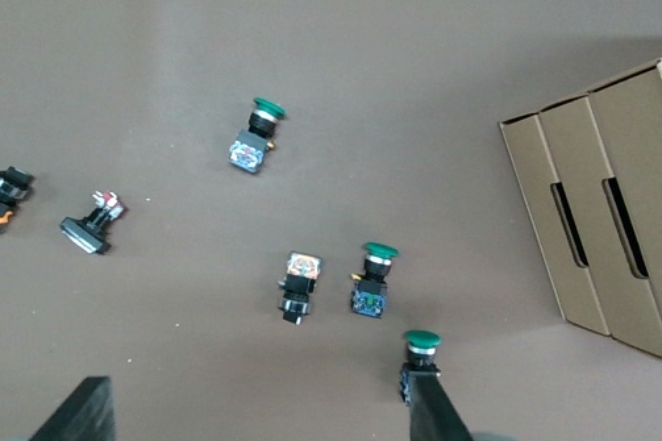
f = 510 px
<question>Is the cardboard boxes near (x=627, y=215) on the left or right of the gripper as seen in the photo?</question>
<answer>right</answer>
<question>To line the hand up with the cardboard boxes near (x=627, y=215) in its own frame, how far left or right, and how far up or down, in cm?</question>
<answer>right by 28.9 cm, up by 2.5 cm</answer>
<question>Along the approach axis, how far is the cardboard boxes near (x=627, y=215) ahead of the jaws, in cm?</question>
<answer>~25.8 cm</answer>
